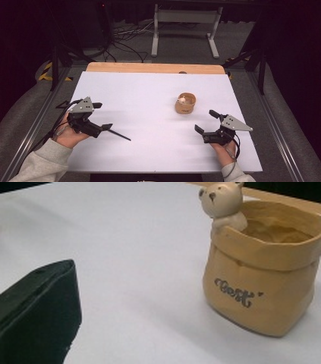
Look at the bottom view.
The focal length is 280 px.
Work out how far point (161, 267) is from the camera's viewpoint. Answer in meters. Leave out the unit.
0.29
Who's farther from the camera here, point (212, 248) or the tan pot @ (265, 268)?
point (212, 248)
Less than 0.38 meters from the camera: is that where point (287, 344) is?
Yes
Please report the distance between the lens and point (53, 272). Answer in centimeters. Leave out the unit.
8
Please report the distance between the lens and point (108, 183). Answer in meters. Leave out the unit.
0.57
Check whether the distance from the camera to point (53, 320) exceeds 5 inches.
No
